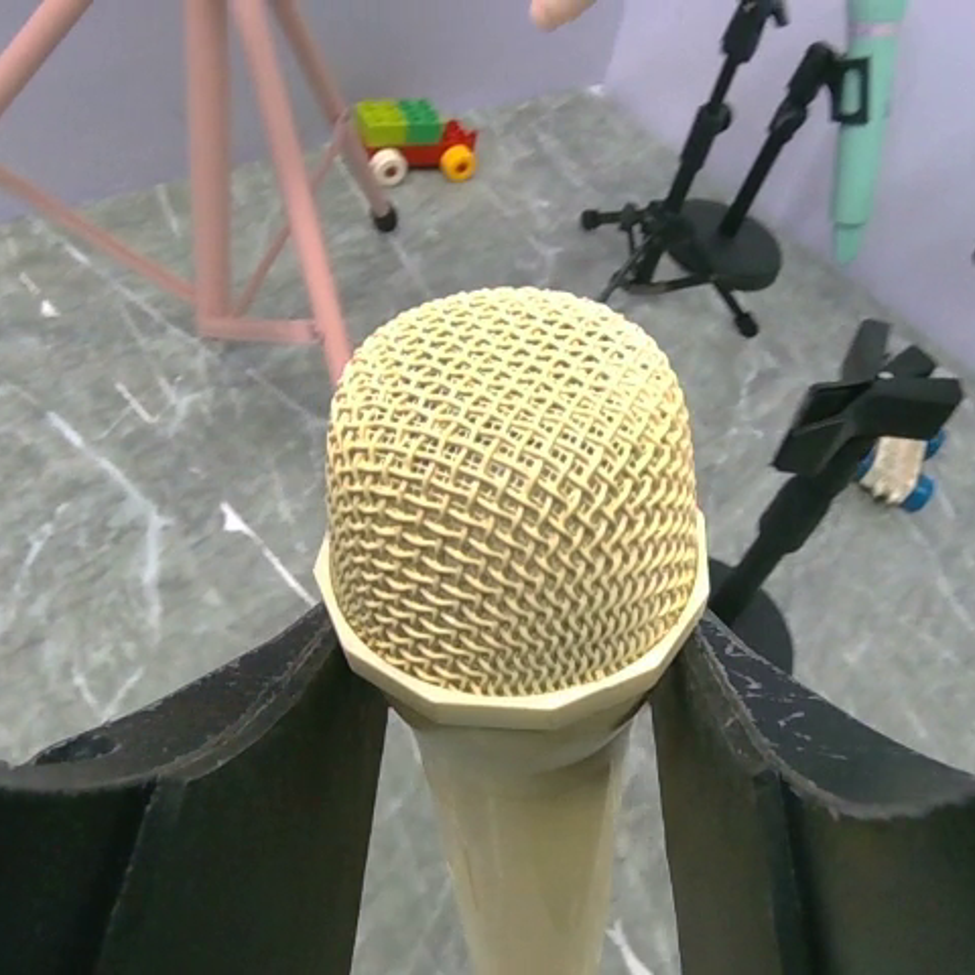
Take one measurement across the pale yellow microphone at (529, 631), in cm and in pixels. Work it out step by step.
Physical span ~ 4.3 cm
Edge pixels: (336, 631), (691, 631)
Span in pixels = 691 - 336 = 355 px
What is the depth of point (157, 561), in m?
0.449
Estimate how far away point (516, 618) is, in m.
0.095
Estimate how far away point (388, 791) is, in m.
0.408
